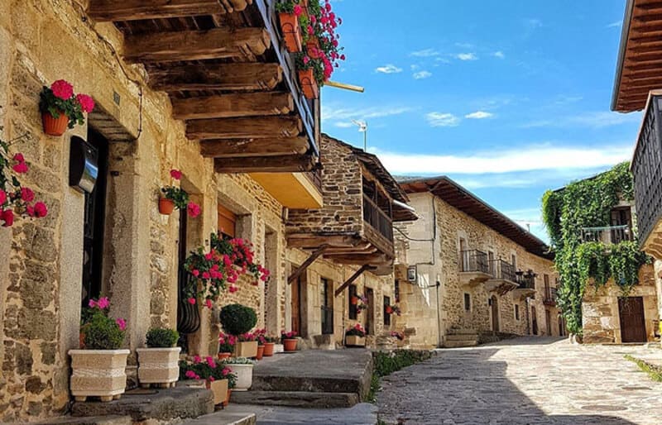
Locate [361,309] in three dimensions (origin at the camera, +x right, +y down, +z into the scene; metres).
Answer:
(0.79, 2.53, 17.75)

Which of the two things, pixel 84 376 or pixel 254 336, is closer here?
pixel 84 376

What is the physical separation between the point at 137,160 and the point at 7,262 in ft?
7.33

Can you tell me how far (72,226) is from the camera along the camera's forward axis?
15.3 feet

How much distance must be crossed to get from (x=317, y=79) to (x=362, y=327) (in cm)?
1103

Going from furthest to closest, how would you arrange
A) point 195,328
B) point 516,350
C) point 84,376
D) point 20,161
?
point 516,350
point 195,328
point 84,376
point 20,161

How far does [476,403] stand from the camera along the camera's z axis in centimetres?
852

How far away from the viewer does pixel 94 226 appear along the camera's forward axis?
5.78 m

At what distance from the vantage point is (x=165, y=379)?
18.5 feet

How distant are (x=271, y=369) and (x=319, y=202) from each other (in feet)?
15.8

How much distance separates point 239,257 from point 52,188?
15.5 ft

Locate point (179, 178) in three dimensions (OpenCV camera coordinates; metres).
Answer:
(-1.52, -0.34, 6.82)

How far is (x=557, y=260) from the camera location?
2388cm

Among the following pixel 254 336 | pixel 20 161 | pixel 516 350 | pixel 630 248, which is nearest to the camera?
pixel 20 161

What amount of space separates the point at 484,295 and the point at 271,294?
719 inches

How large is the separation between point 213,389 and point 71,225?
244cm

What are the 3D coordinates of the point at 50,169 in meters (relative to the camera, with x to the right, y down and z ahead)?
(-1.79, -0.28, 4.38)

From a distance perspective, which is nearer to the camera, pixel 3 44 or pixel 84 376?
pixel 3 44

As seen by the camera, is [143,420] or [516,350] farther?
[516,350]

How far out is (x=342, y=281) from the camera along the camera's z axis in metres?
16.8

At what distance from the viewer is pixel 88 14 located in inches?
194

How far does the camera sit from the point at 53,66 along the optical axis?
4.44 metres

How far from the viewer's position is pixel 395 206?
60.5 feet
